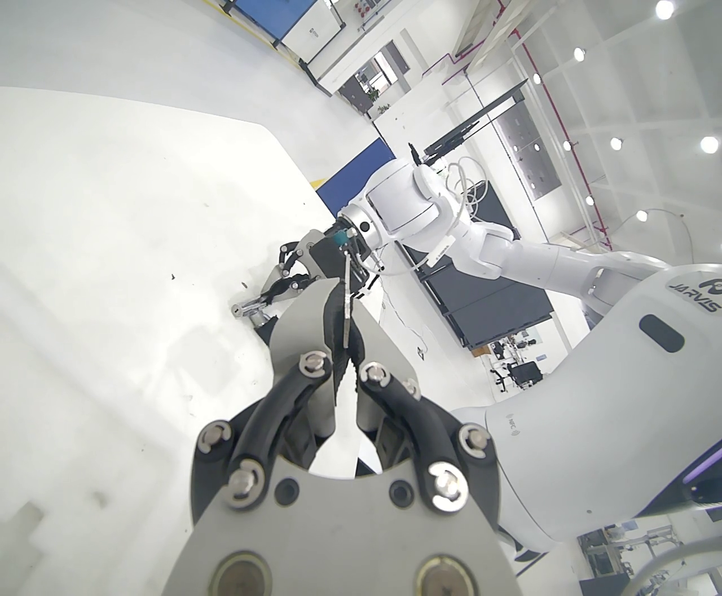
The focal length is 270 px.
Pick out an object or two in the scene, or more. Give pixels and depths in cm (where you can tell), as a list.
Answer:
- lock (247, 307): 34.2 cm
- key (346, 276)

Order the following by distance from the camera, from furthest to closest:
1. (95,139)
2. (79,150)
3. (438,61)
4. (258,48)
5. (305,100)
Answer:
(438,61), (305,100), (258,48), (95,139), (79,150)

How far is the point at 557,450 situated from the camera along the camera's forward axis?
0.346 m

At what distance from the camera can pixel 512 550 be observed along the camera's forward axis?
0.377m

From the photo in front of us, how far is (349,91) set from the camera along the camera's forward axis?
539.5 cm

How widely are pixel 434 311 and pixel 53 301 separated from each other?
4471mm

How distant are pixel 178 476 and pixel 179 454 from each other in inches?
0.66

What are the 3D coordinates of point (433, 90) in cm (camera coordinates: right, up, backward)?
(183.1, 439.1, -538.9)

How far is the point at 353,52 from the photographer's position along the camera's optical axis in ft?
14.042

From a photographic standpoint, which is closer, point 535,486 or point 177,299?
point 177,299

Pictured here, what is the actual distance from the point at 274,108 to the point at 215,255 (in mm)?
3240

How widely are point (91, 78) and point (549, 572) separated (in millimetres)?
5420

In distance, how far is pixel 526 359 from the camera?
5133 millimetres

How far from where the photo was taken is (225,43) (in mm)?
2578

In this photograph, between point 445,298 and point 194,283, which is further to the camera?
point 445,298

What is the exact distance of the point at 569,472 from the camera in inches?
12.90

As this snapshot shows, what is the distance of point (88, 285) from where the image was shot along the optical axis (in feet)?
0.717

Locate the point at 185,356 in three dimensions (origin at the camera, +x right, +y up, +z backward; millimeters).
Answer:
(-156, -53, -260)
